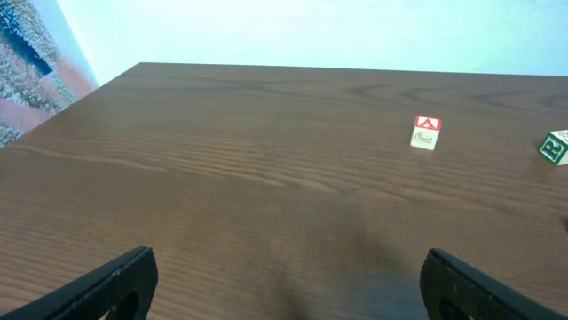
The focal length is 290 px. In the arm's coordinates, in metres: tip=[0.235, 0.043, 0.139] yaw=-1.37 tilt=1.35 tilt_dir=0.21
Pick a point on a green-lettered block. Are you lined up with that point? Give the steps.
Green-lettered block: pixel (554, 146)
Going straight down, the gripper lands: below the picture
Offset right in the picture ~ 0.306 m
Offset up in the picture ~ 0.217 m
Picture right, in the arm's axes = (cos(yaw), sin(yaw)) = (cos(-1.37), sin(-1.37)) = (0.199, -0.980)
Picture up, in the arm's axes = (-sin(yaw), cos(yaw)) = (0.980, 0.199)
Move = offset right * picture right + offset up * picture up = 0.306 * (0.199, -0.980) + 0.217 * (0.980, 0.199) = (0.274, -0.257) m
Goal = tip + move = (0.235, 0.043) + (0.274, -0.257) = (0.509, -0.214) m
Length of the move = sqrt(0.274**2 + (-0.257)**2) = 0.376 m
Lined up (within 0.02 m)? 0.376 >= 0.02, so no
